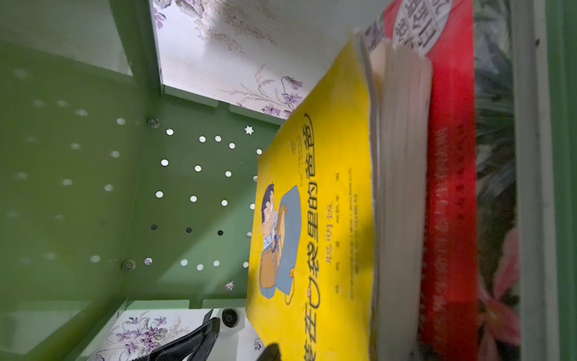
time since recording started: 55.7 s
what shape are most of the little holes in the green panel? small and round
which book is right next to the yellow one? a red book
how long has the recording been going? it has been going for 55.7 seconds.
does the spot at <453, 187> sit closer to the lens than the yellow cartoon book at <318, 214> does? yes
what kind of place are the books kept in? they're in a green shelf compartment with small holes in its back panel.
